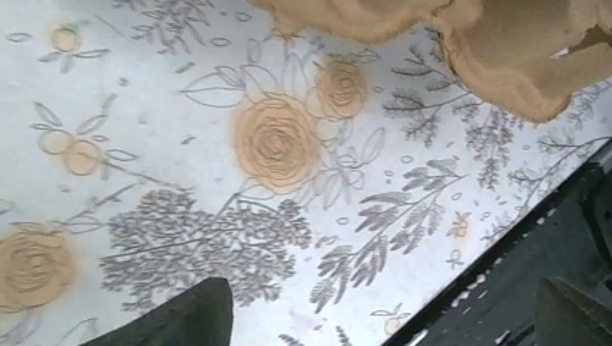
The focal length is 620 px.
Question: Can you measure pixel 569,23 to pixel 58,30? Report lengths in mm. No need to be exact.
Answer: about 180 millimeters

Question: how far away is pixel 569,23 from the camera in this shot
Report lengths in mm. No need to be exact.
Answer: about 208 millimeters

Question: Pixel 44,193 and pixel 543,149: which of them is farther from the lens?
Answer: pixel 543,149

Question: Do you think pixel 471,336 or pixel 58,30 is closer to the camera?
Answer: pixel 58,30

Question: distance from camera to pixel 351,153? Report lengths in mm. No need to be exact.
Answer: about 290 millimeters

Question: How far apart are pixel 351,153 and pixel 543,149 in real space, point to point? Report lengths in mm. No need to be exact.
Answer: about 134 millimeters

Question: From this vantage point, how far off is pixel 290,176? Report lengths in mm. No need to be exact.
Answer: about 275 millimeters

